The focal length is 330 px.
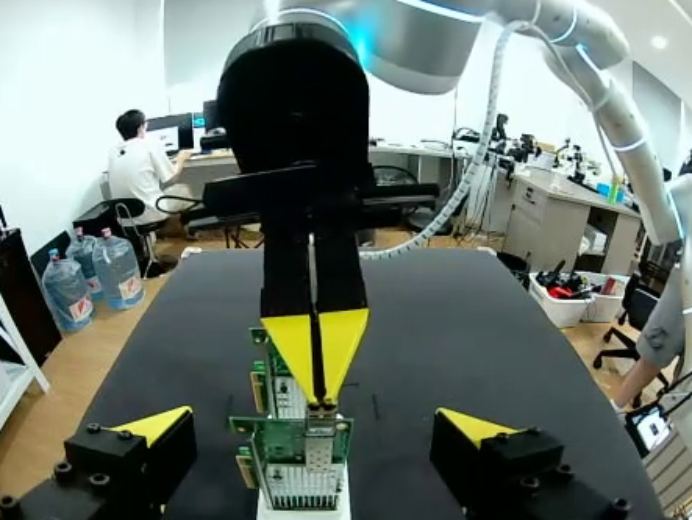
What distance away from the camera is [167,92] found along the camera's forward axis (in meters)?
2.58

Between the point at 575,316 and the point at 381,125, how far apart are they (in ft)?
7.18

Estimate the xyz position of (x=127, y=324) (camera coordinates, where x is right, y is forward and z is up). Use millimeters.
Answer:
(-1228, 1532, -339)

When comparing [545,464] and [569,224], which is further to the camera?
[569,224]

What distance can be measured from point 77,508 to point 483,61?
3.47 meters

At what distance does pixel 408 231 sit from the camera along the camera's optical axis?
2.84m

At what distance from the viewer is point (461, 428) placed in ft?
0.28

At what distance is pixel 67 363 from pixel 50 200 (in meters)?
1.24

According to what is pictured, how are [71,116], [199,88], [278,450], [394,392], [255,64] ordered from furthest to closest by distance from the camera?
1. [199,88]
2. [71,116]
3. [394,392]
4. [278,450]
5. [255,64]

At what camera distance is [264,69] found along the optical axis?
0.377 feet

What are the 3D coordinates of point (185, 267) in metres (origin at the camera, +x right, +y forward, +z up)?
(-0.319, 0.599, -0.011)

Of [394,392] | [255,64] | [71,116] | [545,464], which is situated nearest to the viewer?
[545,464]

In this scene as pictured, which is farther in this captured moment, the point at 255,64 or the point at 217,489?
the point at 217,489

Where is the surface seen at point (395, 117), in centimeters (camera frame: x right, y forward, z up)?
(47.2, 277.6, 129.4)

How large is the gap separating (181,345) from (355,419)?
10.11 inches

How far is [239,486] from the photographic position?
9.30 inches

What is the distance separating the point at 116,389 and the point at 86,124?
2.74 metres

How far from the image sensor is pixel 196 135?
2.64 meters

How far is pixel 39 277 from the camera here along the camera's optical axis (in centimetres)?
145.5

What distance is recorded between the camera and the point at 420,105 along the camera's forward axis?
2738 millimetres

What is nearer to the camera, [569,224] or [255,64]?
[255,64]

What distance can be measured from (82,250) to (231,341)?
6.079ft

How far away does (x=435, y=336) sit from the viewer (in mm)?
453
